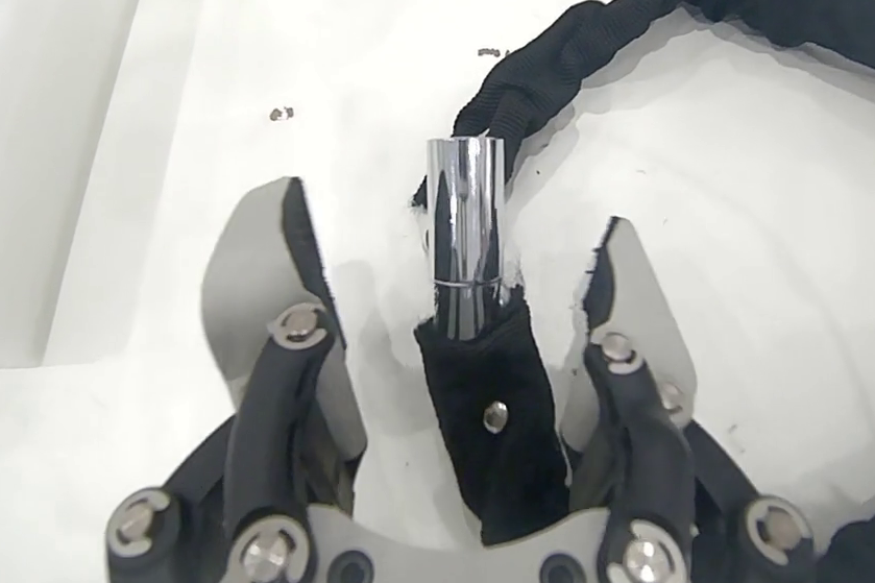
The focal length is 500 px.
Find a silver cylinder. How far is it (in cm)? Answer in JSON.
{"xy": [468, 176], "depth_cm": 11.3}
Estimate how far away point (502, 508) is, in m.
0.110
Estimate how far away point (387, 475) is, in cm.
13.0
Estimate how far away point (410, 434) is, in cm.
13.3
